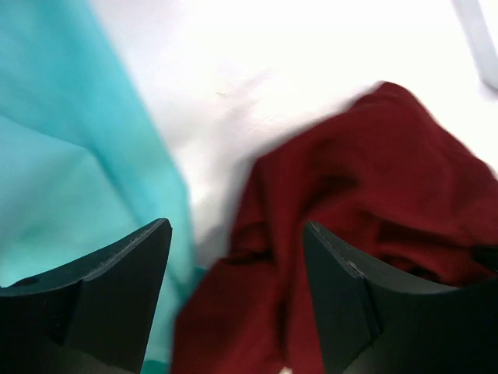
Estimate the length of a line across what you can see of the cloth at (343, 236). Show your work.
Real size ≈ 24.9 cm
Opposite edges: (175, 338), (475, 157)
Size in pixels = √((475 - 175)² + (338 - 157)²) = 350 px
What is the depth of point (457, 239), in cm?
21.8
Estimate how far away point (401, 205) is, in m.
0.200
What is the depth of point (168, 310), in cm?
19.9
